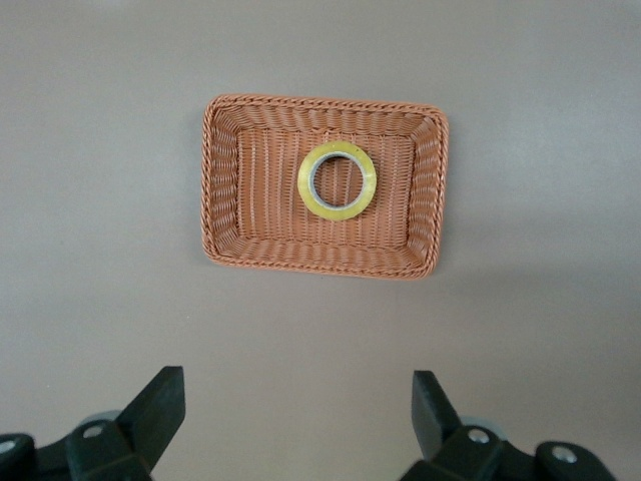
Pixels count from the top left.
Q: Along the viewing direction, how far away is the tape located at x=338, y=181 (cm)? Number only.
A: 60.8
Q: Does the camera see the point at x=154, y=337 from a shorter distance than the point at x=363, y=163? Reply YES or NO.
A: NO
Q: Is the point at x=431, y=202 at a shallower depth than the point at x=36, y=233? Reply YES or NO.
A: YES
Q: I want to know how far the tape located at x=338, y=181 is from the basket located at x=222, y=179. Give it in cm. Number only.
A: 17.7
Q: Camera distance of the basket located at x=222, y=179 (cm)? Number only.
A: 59.4
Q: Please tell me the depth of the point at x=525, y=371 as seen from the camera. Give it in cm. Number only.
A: 63.0
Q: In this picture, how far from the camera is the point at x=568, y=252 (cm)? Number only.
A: 60.2
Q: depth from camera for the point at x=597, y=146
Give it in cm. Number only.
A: 57.9
